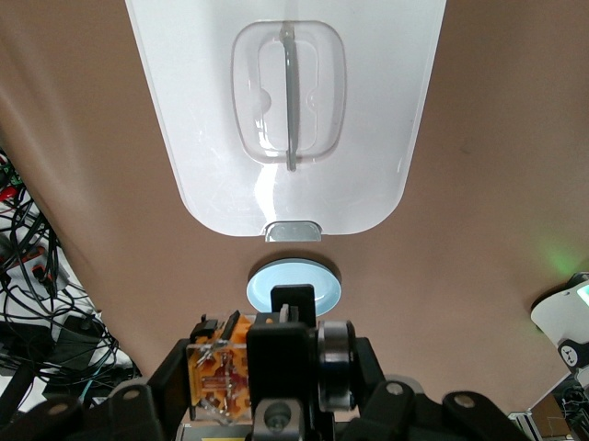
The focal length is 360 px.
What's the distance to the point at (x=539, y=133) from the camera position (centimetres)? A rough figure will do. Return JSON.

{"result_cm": 50}

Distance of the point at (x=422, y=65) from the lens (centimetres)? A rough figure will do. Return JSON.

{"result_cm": 29}

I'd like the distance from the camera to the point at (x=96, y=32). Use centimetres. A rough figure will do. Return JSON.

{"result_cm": 41}

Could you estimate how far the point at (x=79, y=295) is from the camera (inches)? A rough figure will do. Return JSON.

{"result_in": 30}

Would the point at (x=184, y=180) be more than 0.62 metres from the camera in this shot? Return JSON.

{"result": false}

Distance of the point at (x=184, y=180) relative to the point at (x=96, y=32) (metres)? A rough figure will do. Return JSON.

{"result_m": 0.22}

